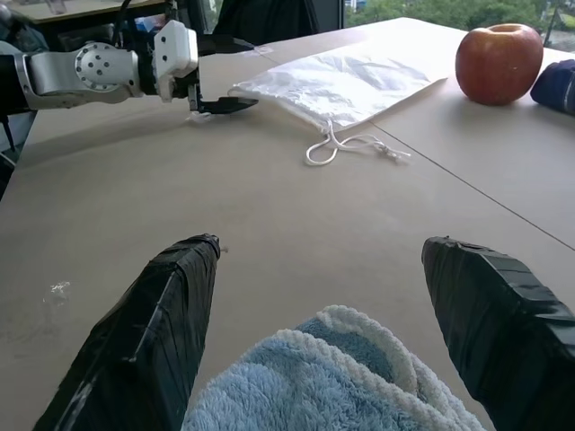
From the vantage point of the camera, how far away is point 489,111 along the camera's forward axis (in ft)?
1.31

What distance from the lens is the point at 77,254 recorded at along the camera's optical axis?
0.27m

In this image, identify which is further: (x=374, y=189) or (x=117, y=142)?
(x=117, y=142)

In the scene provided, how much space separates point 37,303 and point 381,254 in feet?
0.77

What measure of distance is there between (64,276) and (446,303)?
25.7cm

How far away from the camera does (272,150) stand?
36.9cm

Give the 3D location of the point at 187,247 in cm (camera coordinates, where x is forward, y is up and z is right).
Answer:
(9.0, -0.8, -2.4)

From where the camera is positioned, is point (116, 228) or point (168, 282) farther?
point (116, 228)

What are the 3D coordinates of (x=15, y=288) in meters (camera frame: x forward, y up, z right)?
(0.246, -0.050, -0.188)

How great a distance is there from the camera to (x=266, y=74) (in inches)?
19.42

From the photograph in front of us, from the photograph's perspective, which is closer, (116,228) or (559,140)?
(116,228)

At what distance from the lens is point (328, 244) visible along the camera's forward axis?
0.25 metres

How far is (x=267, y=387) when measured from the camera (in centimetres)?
14.6

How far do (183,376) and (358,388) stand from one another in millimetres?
87

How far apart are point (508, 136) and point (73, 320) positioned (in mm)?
411

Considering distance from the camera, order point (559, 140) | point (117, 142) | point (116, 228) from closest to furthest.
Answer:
1. point (116, 228)
2. point (559, 140)
3. point (117, 142)

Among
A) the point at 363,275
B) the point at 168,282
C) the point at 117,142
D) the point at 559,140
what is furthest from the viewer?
the point at 117,142

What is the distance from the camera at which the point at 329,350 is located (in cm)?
15.2

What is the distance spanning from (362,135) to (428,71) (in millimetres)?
211

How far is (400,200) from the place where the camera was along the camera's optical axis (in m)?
0.29

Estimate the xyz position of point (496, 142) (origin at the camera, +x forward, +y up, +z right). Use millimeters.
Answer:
(347, 74, 210)

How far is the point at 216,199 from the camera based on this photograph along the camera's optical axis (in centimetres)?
30.8

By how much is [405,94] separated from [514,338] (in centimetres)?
43.6
